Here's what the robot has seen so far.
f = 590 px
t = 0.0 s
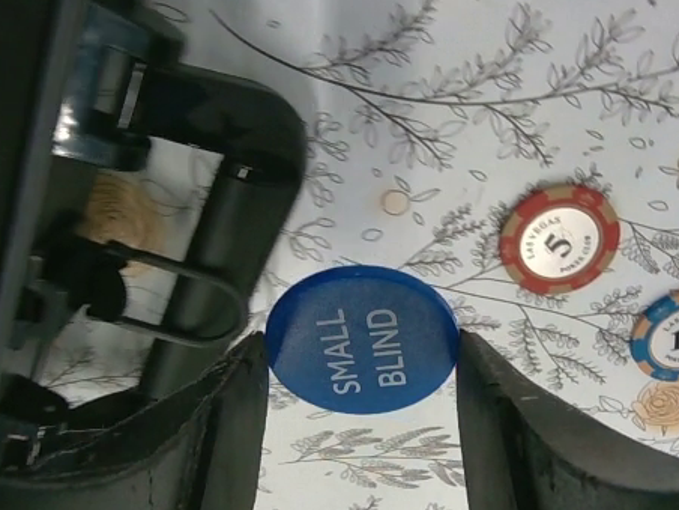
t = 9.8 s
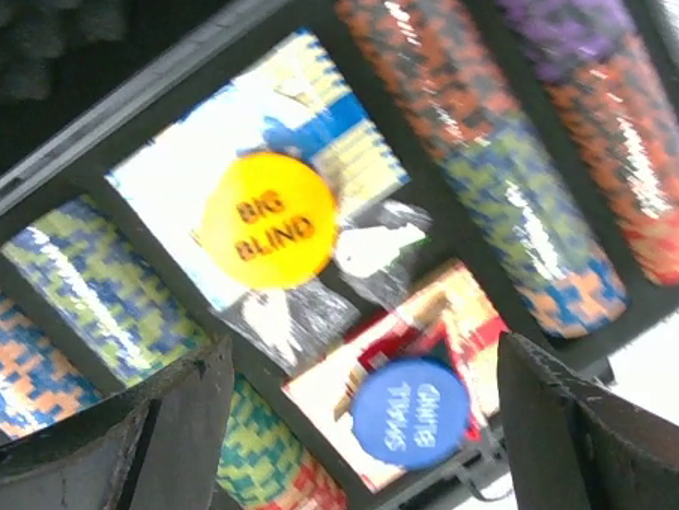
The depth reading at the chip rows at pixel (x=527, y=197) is 221 millimetres.
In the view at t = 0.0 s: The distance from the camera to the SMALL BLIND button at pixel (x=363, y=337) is 144 millimetres.
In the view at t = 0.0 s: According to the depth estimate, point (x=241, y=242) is 178 millimetres from the camera.
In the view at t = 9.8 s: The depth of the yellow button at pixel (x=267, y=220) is 210 millimetres.
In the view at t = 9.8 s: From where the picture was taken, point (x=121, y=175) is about 217 millimetres away.
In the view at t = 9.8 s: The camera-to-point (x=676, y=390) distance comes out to 329 millimetres.
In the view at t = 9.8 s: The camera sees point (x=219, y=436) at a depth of 138 millimetres.
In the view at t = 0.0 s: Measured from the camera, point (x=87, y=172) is 163 millimetres away.
